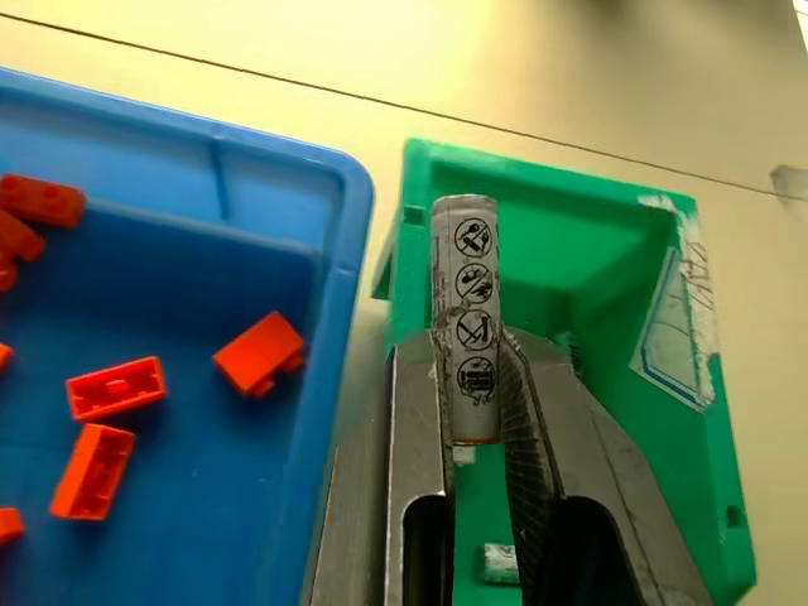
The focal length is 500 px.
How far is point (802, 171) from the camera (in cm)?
38.4
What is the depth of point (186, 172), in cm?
19.7
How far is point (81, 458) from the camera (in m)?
0.177
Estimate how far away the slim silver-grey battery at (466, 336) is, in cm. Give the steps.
Real span ≈ 4.9 cm
Edges: (466, 195), (466, 443)
Apparent span = 443 − 195 = 248 px
Depth = focal length × real span / apparent span = 500 × 4.9 / 248 = 9.9 cm
